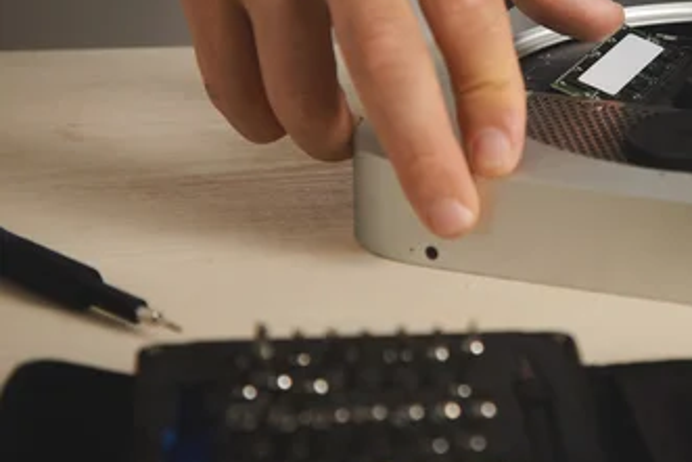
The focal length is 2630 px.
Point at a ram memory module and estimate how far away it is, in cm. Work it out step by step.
Position in the image: (619, 67)
Edges: (552, 86), (684, 51)
Size in the image = √((684 − 552)² + (86 − 51)²) = 137 px
Actual size ≈ 4.2 cm
Depth = focal length × actual size / size in the image = 2630 × 4.2 / 137 = 80.6 cm
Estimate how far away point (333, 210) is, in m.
0.782
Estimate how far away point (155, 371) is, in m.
0.647
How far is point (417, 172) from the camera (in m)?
0.707
